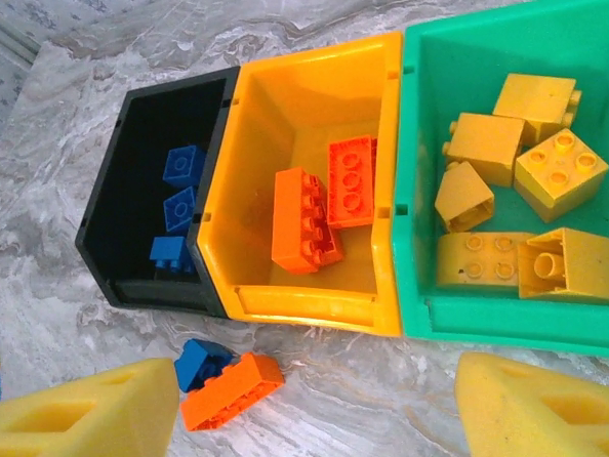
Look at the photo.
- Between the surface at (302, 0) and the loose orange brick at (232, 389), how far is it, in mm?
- I get 381 millimeters.
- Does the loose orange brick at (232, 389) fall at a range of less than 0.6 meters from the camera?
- yes
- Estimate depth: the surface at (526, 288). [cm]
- Roughly 21 centimeters.
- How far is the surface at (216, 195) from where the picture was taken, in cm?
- Somewhere near 26 centimeters.
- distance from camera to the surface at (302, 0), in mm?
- About 416 millimeters.
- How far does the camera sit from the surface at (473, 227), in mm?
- About 258 millimeters from the camera.
